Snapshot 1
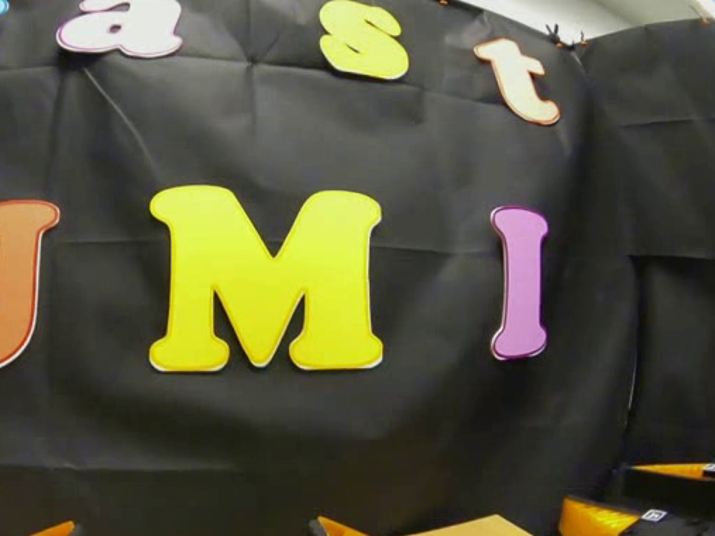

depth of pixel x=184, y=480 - 51.6 cm
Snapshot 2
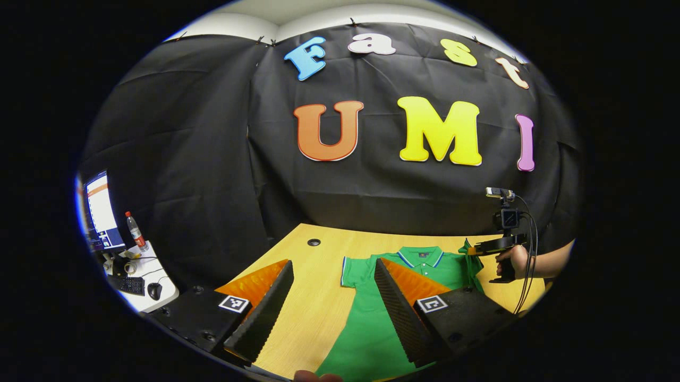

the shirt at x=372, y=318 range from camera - 27.1 cm
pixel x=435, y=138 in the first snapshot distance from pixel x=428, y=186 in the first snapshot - 11.5 cm
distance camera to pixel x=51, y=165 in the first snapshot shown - 54.0 cm
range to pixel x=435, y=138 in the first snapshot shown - 78.0 cm
